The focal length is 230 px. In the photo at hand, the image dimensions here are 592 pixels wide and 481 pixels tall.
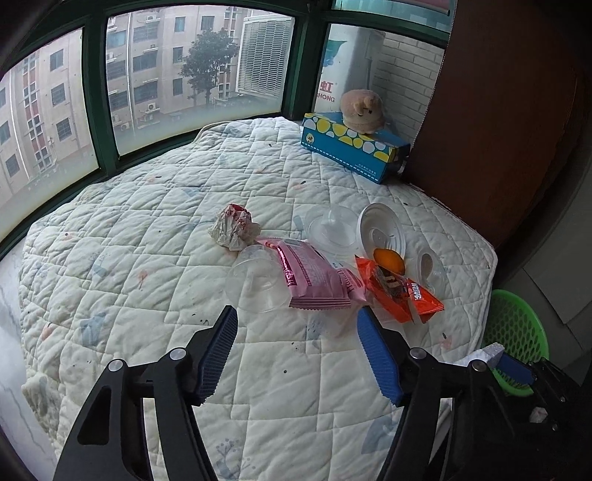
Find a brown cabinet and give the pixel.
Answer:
(499,110)

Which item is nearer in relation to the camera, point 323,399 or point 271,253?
point 323,399

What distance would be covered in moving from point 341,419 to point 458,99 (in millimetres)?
562

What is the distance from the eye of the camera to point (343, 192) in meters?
0.404

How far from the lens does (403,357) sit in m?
0.072

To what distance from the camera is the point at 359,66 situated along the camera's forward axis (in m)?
0.703

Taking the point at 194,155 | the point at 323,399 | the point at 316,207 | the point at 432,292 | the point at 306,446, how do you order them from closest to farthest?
the point at 306,446 < the point at 323,399 < the point at 432,292 < the point at 316,207 < the point at 194,155

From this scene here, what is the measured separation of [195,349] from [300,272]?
126mm

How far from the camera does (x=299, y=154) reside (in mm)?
493

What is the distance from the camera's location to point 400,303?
19.2cm

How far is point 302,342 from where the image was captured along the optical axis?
218 millimetres

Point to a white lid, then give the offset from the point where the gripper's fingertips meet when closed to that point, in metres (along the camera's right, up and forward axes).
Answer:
(381, 231), offset (0.123, 0.065, 0.179)

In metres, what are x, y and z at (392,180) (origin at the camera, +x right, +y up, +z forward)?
(0.225, 0.166, 0.475)

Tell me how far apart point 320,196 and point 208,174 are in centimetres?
21.9

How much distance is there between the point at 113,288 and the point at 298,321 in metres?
0.234

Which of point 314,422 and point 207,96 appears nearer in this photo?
point 314,422

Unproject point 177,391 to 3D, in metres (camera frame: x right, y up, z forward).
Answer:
(-0.036, -0.043, 0.053)

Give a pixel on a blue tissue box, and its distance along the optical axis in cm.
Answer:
(352, 147), 43.1 cm

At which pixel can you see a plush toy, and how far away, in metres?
[363, 110], 0.337 metres

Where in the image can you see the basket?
(518, 337)

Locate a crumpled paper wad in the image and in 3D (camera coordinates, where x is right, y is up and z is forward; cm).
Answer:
(232, 228), at (-7.3, 2.8, 25.9)

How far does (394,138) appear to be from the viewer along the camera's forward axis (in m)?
0.454

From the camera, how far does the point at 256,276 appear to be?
26.4 cm
